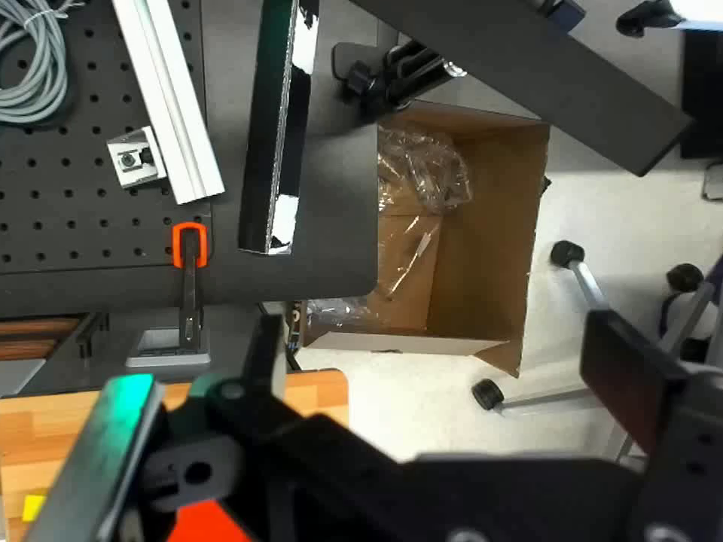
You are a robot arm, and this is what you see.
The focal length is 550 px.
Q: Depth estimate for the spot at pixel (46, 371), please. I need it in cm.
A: 66.9 centimetres
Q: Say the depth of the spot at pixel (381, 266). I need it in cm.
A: 123.8 centimetres
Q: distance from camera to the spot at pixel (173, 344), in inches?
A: 30.7 inches
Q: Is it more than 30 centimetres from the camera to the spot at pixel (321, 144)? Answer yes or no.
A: yes
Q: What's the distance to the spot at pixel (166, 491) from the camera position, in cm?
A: 11.0 centimetres
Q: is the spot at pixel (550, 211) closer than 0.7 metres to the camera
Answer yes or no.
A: no
